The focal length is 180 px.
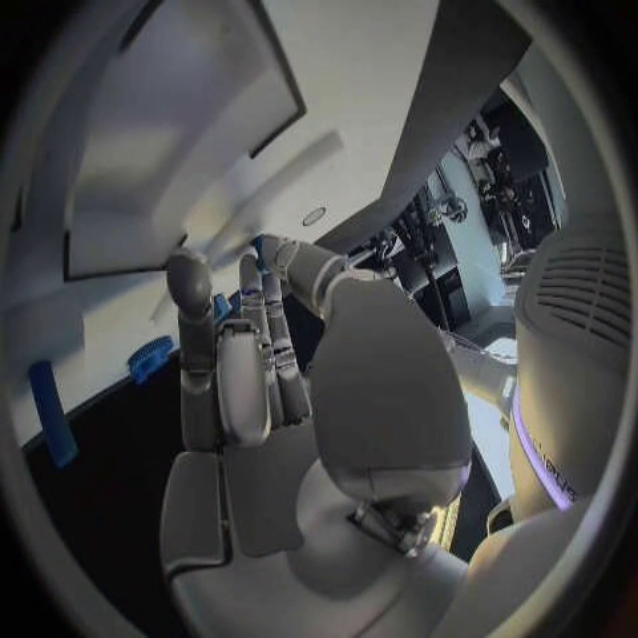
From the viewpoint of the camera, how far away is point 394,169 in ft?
0.500

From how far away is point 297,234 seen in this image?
0.165m

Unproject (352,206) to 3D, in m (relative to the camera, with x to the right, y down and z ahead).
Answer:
(0.046, -0.108, 0.196)

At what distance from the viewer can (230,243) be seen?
105mm

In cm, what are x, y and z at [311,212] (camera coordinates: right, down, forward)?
(-0.2, -7.1, 13.8)

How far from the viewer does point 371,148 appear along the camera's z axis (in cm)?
10.0

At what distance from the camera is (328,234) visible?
26.6cm

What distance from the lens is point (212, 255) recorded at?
102 millimetres

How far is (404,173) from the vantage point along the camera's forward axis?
0.177 m

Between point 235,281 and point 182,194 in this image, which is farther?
point 235,281

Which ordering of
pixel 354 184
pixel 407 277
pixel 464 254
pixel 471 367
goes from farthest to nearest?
1. pixel 464 254
2. pixel 407 277
3. pixel 471 367
4. pixel 354 184

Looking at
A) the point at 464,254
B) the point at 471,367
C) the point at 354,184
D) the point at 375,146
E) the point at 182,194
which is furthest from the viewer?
the point at 464,254

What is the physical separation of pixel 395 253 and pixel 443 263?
41.0 cm

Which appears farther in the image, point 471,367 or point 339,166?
point 471,367

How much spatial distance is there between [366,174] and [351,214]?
88 millimetres

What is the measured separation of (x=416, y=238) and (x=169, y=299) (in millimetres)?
650

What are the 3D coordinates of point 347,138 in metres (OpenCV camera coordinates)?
(0.019, -0.082, 0.081)

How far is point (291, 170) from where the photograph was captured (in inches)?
3.16

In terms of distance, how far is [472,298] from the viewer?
2.132m

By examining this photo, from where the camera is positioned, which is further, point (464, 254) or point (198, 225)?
point (464, 254)

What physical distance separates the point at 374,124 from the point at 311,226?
10.2cm

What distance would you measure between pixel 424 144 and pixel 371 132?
9.5cm
